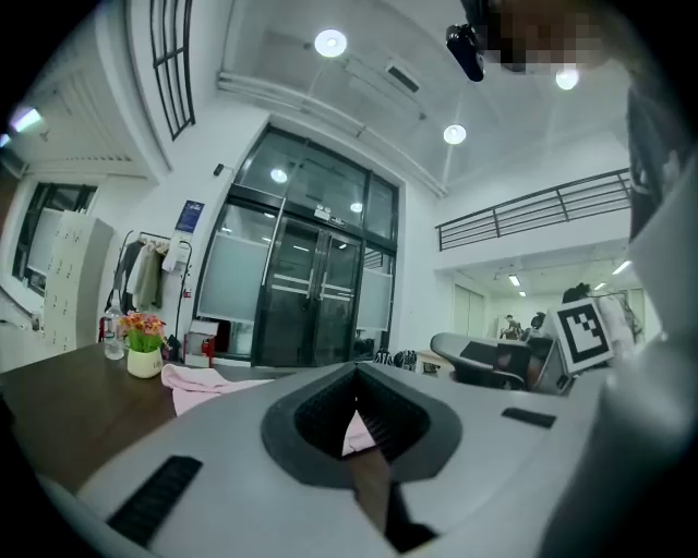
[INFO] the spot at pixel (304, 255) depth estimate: 2.7 m
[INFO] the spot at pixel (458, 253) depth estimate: 3.5 m
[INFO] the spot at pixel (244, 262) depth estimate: 2.2 m
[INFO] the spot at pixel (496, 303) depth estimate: 5.6 m
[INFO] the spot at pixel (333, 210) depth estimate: 3.1 m
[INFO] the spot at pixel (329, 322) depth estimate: 2.8 m
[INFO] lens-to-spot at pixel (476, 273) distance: 4.4 m
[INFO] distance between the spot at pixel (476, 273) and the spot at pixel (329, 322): 4.6 m
